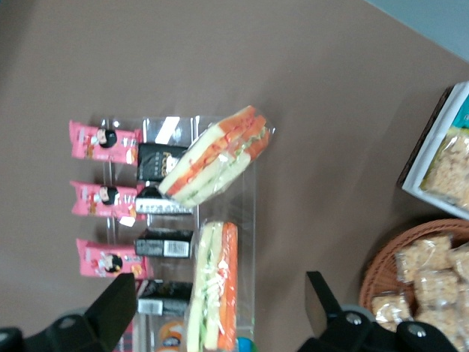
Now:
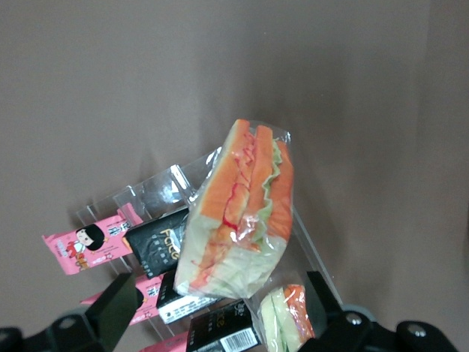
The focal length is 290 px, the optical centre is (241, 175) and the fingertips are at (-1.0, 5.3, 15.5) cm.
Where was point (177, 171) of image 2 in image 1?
[192, 120]
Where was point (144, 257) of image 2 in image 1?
[143, 163]
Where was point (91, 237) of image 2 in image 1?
[107, 138]
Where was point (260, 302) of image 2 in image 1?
[205, 223]
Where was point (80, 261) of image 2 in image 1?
[89, 150]
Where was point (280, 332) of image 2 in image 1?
[210, 244]
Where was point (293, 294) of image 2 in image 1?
[228, 229]
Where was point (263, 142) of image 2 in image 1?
[258, 123]
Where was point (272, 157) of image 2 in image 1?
[259, 131]
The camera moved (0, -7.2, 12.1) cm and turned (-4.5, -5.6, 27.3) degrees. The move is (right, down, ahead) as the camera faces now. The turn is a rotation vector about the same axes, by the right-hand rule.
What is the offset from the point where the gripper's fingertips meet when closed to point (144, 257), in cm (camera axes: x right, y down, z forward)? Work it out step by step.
Same point in image 1: (143, 163)
Lens distortion: small
Without the rotation = (143, 163) rotated by (4.5, 5.6, -27.3) degrees = (173, 180)
Parallax in y = 180 - 257 = -77 px
Pixels from centre = 180 - 175 = 5 px
Depth = (focal length · move down - pixels from centre · move ahead) / parallax = (290 · (-7.2) - 5 · 12.1) / (-77) = (-2088 - 60.5) / (-77) = -2148.5 / (-77) = 27.9 cm
Right of the camera = (x - centre x) · depth / focal length = (144 - 241) · 27.9 / 290 = -9.3 cm
Down from the camera = (y - centre y) · depth / focal length = (257 - 175) · 27.9 / 290 = 7.9 cm
Offset = (right, down, depth) - fingertips = (-9.3, 7.9, 27.9) - (-1.0, 5.3, 15.5) = (-8.3, 2.6, 12.4) cm
Between the fingers? no
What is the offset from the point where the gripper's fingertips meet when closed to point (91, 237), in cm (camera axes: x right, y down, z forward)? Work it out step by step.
Same point in image 1: (107, 138)
Lens distortion: small
Without the rotation = (107, 138) rotated by (4.5, 5.6, -27.3) degrees = (131, 175)
Parallax in y = 175 - 237 = -62 px
Pixels from centre = 175 - 175 = 0 px
Depth = (focal length · move down - pixels from centre · move ahead) / parallax = (290 · (-7.2) - 0 · 12.1) / (-62) = (-2088 - 0) / (-62) = -2088 / (-62) = 33.7 cm
Right of the camera = (x - centre x) · depth / focal length = (91 - 241) · 33.7 / 290 = -17.4 cm
Down from the camera = (y - centre y) · depth / focal length = (237 - 175) · 33.7 / 290 = 7.2 cm
Offset = (right, down, depth) - fingertips = (-17.4, 7.2, 33.7) - (-1.0, 5.3, 15.5) = (-16.4, 1.9, 18.2) cm
Between the fingers? no
